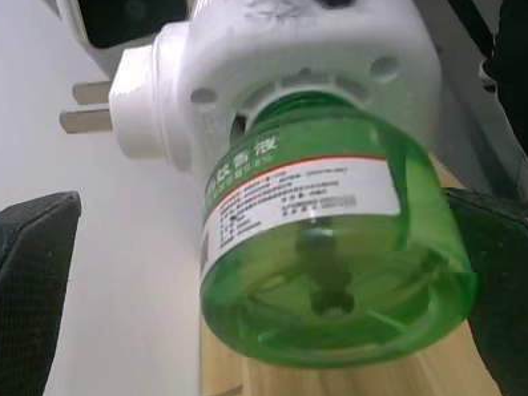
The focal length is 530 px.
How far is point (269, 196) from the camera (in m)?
0.075
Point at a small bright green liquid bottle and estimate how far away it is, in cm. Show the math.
Pixel: (335, 265)
Endpoints: (204, 230), (456, 230)
Apparent size = 456 - 204 = 252 px
Actual size ~ 3.7 cm
Depth = focal length * actual size / apparent size = 530 * 3.7 / 252 = 7.8 cm
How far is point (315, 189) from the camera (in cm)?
7.3
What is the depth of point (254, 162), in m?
0.081
